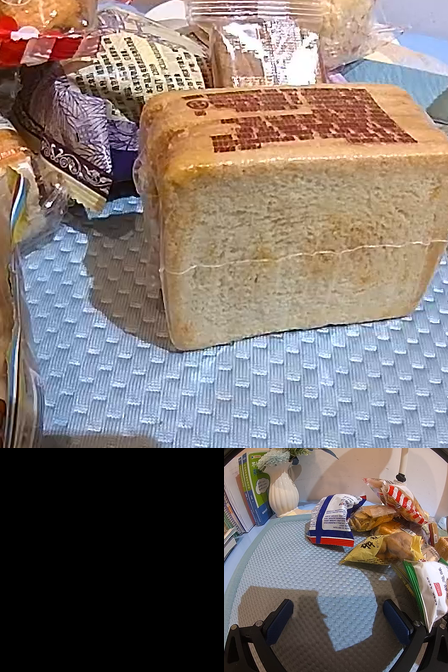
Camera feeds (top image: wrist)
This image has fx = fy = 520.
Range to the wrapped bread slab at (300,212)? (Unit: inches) Around 4.5 in.
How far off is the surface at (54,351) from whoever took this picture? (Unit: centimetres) I'd estimate 13.2 cm.
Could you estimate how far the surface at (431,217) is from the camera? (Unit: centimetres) About 12.2 cm.
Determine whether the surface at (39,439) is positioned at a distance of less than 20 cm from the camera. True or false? True.
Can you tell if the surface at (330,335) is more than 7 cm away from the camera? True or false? True.
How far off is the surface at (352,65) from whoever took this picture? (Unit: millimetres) Approximately 245 mm.
